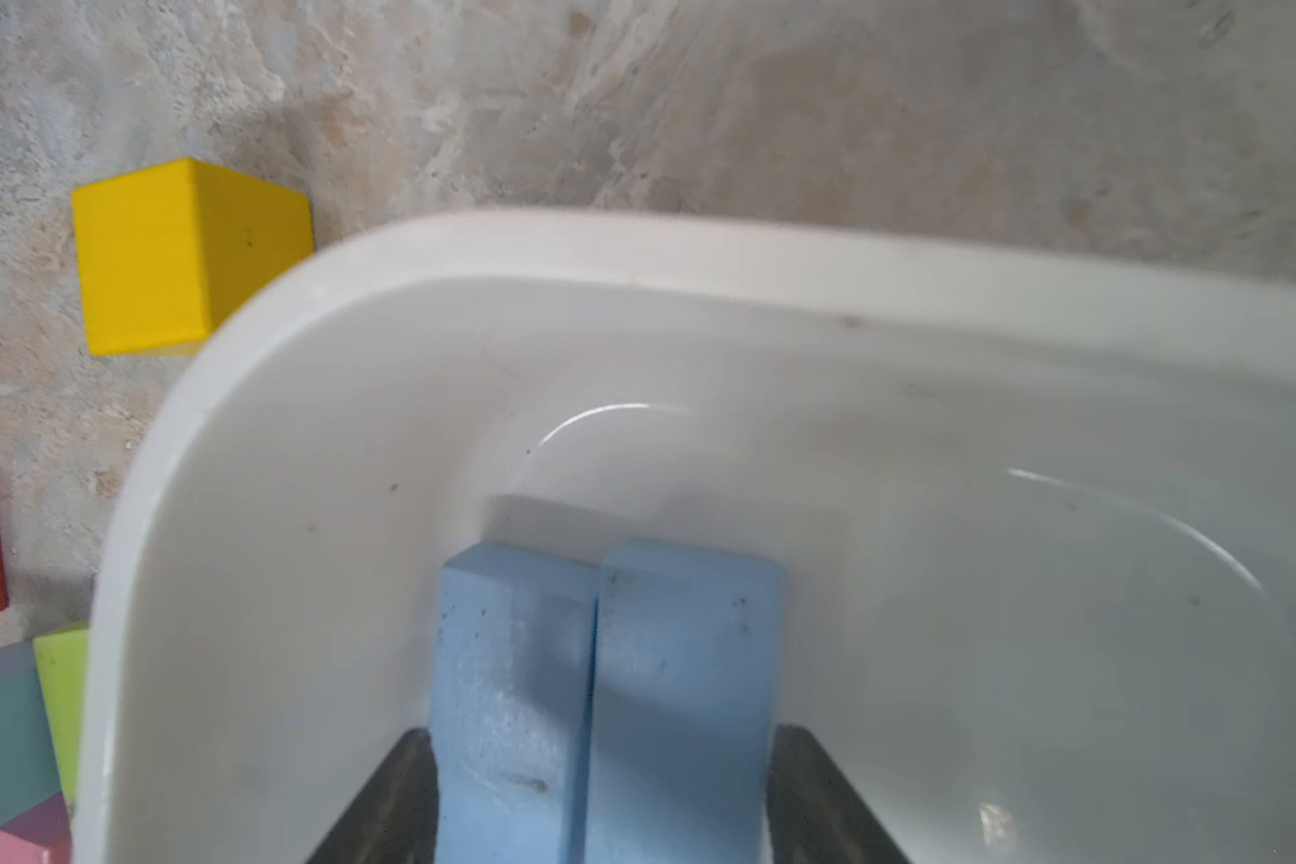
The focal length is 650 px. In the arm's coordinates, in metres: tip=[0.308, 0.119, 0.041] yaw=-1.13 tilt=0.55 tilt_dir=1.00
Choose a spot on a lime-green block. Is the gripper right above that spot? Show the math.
Lime-green block: at (61, 651)
Where the gripper would land: (615, 743)
Offset right in the picture ≈ -0.142 m
Offset up in the picture ≈ -0.008 m, after correcting for the viewing angle (in raw pixels, the point is above the landing spot)
Picture right, in the arm's axes = (cos(yaw), sin(yaw)) = (cos(-1.13), sin(-1.13)) = (0.427, -0.904)
Picture up, in the arm's axes = (-sin(yaw), cos(yaw)) = (0.904, 0.427)
Move = offset right · picture right + offset up · picture up = -0.142 · (0.427, -0.904) + (-0.008) · (0.904, 0.427) = (-0.068, 0.125) m
Goal = tip + move = (0.308, 0.119) + (-0.068, 0.125) = (0.240, 0.244) m
Distance to move = √((-0.068)² + 0.125²) = 0.142 m
Lined up (within 0.02 m)? 0.142 ≥ 0.02, so no
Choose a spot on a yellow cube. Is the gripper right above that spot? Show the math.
Yellow cube: at (189, 233)
Where the gripper would land: (615, 743)
Offset right in the picture ≈ -0.077 m
Offset up in the picture ≈ 0.076 m
Picture right, in the arm's axes = (cos(yaw), sin(yaw)) = (cos(-1.13), sin(-1.13)) = (0.427, -0.904)
Picture up, in the arm's axes = (-sin(yaw), cos(yaw)) = (0.904, 0.427)
Move = offset right · picture right + offset up · picture up = -0.077 · (0.427, -0.904) + 0.076 · (0.904, 0.427) = (0.036, 0.102) m
Goal = tip + move = (0.308, 0.119) + (0.036, 0.102) = (0.344, 0.221) m
Distance to move = √(0.036² + 0.102²) = 0.108 m
Lined up (within 0.02 m)? 0.108 ≥ 0.02, so no
